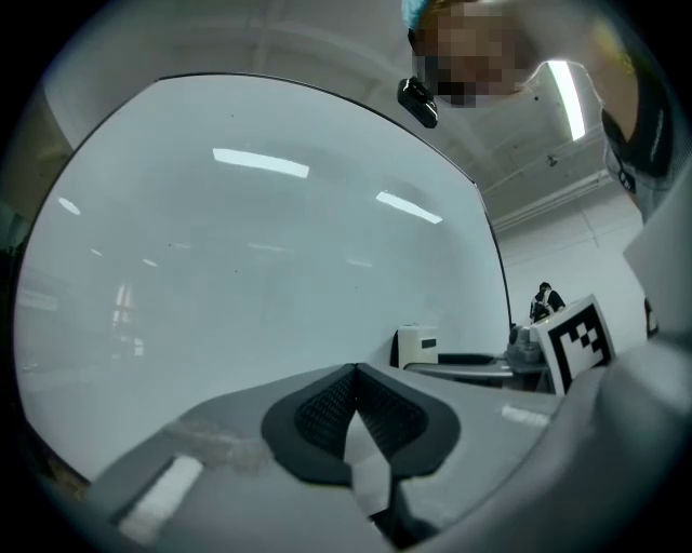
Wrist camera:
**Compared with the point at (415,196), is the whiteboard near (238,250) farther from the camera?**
no

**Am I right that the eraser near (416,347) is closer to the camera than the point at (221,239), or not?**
no

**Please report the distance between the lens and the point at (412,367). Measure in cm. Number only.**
16.2

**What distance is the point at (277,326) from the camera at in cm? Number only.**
15.3

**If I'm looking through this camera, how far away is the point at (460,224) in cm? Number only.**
34.7

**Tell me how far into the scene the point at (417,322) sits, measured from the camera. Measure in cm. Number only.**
22.5

